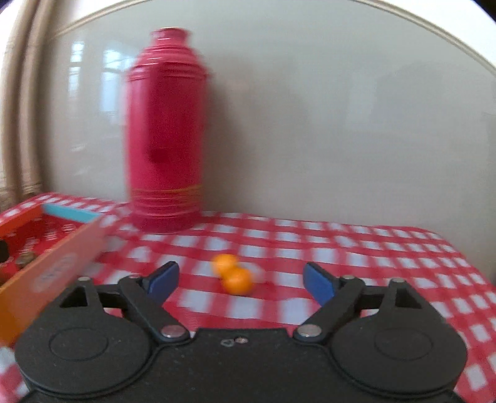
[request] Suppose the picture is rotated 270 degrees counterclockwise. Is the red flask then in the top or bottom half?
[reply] top
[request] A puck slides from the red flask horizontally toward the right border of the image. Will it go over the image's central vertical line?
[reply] yes
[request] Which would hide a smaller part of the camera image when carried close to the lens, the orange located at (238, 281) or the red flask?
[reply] the orange
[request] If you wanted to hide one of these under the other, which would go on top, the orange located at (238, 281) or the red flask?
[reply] the red flask
